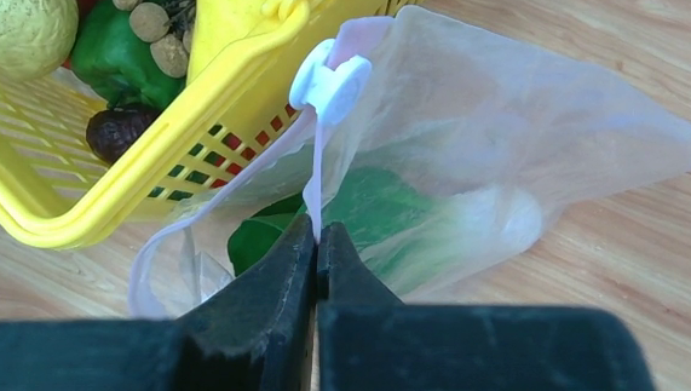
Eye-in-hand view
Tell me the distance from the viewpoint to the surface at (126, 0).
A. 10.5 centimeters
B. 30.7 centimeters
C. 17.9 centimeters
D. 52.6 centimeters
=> B. 30.7 centimeters
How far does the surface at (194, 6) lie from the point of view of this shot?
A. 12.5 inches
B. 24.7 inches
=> A. 12.5 inches
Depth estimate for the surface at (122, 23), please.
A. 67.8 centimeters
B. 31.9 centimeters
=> B. 31.9 centimeters
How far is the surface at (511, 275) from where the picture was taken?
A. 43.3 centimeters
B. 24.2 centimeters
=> A. 43.3 centimeters
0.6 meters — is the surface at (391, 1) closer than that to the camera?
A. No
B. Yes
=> B. Yes
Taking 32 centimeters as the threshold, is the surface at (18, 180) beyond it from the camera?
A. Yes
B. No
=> B. No
